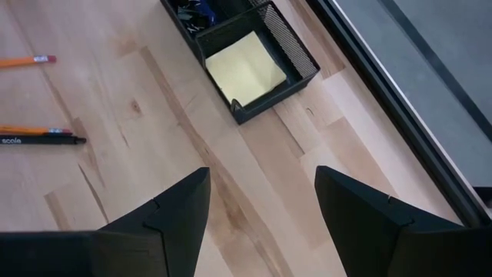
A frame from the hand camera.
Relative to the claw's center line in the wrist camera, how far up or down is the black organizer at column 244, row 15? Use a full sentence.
In the tool frame, the up-or-down offset from the tool line to the black organizer at column 244, row 15 is 8.7 cm up.
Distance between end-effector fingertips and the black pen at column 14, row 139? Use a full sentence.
The black pen at column 14, row 139 lies roughly 31.1 cm from the fingertips.
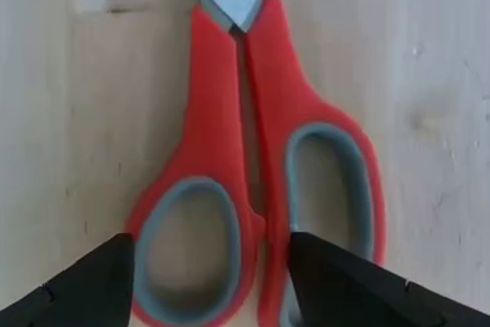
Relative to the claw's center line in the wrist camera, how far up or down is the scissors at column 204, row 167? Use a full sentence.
In the tool frame, the up-or-down offset from the tool line to the scissors at column 204, row 167 is 2.5 cm up.
